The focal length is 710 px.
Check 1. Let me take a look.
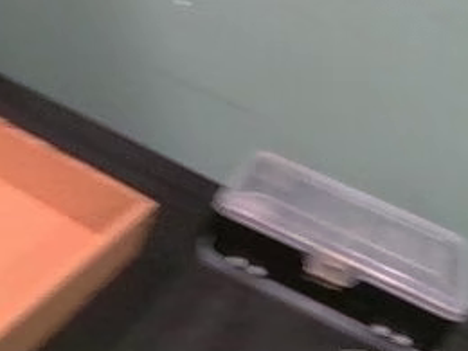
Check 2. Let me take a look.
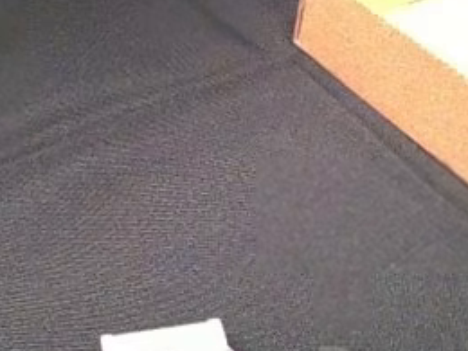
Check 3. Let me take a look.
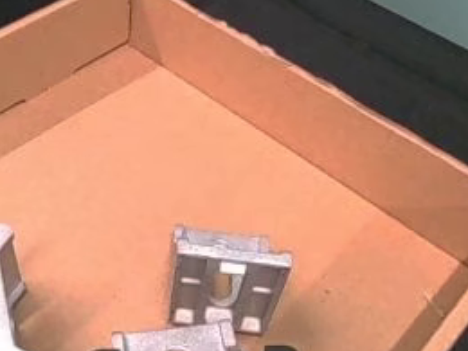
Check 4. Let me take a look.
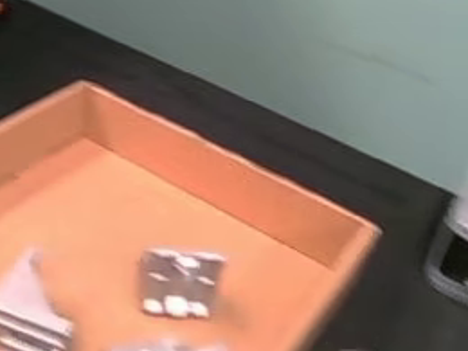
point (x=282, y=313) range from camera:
0.376 meters.
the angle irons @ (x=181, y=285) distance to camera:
0.341 meters.
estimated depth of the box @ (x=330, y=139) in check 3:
0.297 meters.
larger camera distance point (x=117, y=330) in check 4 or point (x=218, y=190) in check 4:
Point (x=218, y=190) in check 4.
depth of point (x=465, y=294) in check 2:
0.242 meters.
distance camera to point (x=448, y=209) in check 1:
0.777 meters.
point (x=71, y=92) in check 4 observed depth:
0.431 meters.
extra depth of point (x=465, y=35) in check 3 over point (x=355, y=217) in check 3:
0.394 meters.
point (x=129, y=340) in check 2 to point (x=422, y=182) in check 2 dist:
0.128 meters.
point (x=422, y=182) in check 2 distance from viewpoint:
0.274 meters.
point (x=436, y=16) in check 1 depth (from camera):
0.710 meters.
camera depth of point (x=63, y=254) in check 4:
0.370 meters.
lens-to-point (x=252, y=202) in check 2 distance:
0.256 meters.
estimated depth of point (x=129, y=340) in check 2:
0.207 meters.
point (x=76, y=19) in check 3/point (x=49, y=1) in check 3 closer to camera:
Point (x=76, y=19) in check 3.
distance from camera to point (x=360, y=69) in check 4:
0.788 meters.
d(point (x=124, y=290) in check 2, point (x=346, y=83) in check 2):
0.137 meters.
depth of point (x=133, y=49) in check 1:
0.838 meters.
